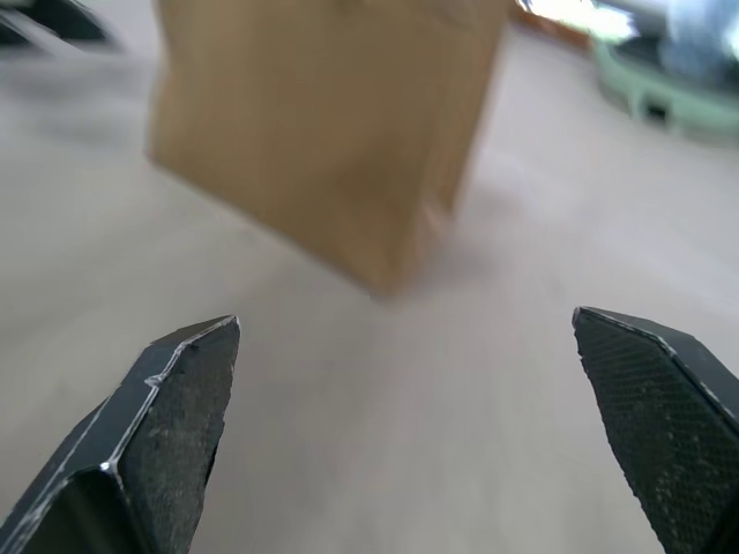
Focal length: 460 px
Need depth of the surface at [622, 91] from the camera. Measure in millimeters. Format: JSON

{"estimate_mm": 494}

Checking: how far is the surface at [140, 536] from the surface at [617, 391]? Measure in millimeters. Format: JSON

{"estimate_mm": 83}

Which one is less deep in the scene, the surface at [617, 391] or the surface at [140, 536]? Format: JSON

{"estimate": "surface at [140, 536]"}

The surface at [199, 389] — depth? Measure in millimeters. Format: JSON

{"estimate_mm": 79}

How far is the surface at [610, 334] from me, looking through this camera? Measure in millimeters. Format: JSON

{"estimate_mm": 88}

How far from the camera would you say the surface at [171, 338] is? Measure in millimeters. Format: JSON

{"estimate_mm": 80}

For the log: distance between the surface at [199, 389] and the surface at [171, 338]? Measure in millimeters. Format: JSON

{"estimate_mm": 10}

